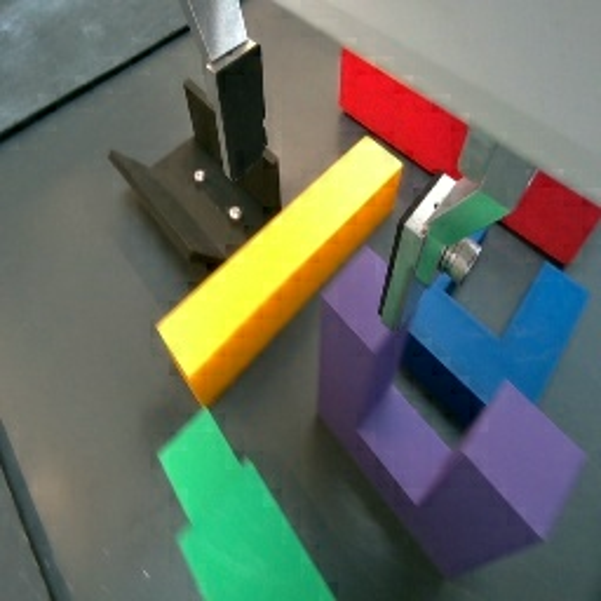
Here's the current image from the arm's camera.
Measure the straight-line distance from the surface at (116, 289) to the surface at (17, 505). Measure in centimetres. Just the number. 12.4
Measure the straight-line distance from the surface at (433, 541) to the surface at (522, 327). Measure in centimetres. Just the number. 11.4
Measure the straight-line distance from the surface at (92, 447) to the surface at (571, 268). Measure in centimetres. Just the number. 35.9
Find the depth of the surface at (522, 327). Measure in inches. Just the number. 8.9
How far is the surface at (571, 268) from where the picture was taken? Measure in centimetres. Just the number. 28.0
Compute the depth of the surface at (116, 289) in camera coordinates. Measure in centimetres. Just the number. 28.8
